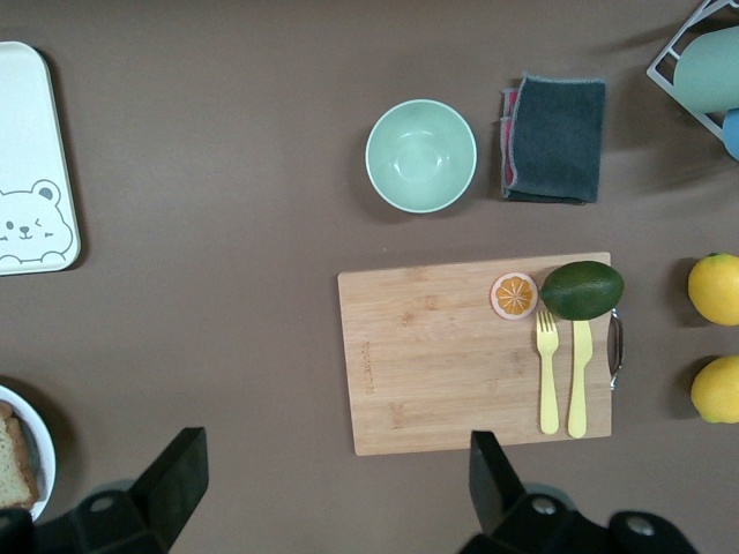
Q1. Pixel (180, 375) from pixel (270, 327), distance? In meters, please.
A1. Roughly 0.137 m.

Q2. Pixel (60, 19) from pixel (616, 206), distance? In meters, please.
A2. Roughly 0.699 m.

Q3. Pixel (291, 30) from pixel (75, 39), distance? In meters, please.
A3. Roughly 0.258 m.

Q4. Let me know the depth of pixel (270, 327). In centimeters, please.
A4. 56.7 cm from the camera.

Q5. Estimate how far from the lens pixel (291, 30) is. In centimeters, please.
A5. The camera is 52.0 cm from pixel (291, 30).

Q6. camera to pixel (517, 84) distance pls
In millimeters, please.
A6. Maybe 523 mm.

